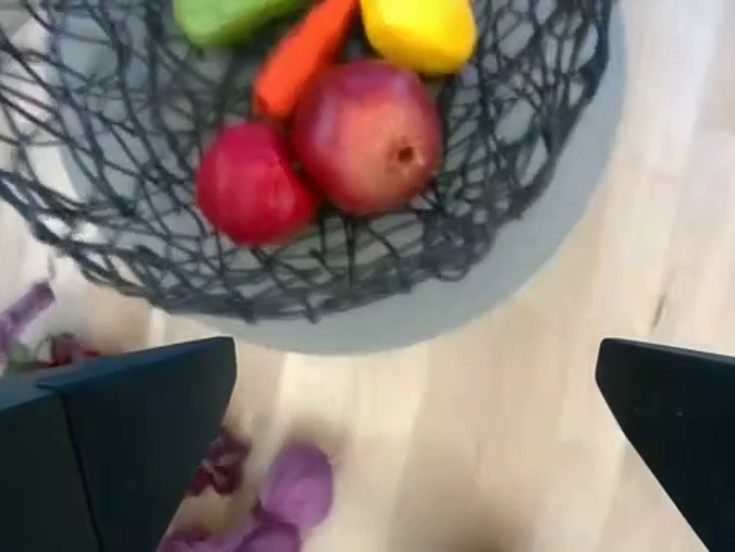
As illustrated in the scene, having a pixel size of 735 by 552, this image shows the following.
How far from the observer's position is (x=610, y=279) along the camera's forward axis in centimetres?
32.5

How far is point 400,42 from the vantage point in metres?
0.283

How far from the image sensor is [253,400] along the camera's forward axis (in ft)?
1.111

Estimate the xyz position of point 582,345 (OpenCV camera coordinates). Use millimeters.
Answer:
(143, 46, 326)

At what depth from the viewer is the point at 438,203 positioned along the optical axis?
1.023 ft

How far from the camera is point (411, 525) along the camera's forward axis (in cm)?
33.5

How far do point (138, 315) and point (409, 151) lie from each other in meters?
0.221

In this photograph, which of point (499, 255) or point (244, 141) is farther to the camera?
point (499, 255)

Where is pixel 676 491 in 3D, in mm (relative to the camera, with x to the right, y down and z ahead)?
(57, 40, 89)

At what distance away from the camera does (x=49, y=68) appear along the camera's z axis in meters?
0.331

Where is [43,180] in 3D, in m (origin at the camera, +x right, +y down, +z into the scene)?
(-0.225, -0.066, 0.343)

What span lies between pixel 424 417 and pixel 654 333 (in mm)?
162

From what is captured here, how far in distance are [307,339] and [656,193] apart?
0.249 m

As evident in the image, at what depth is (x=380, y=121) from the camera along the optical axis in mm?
242

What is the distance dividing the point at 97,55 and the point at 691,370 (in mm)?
378

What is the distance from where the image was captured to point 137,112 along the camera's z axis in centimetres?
33.1

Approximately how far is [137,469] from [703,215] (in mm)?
360

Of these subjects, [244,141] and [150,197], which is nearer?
[244,141]

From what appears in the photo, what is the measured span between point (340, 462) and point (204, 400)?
26.1cm

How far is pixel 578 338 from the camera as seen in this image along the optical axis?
32.6cm

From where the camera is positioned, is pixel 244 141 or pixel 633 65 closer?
pixel 244 141
